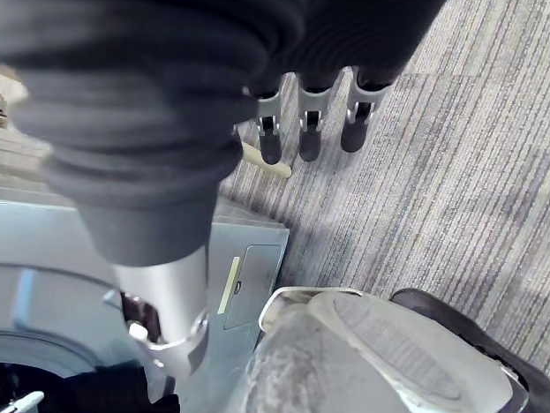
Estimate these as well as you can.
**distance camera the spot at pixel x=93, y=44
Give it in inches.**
1.6 inches

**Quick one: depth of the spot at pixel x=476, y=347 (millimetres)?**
255 millimetres

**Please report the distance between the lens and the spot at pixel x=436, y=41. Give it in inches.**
16.9 inches

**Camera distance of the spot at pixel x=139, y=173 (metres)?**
0.053 metres

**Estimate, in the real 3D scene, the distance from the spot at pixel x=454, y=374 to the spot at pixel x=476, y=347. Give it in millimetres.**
140 millimetres

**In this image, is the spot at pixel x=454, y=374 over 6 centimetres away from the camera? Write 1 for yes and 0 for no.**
1

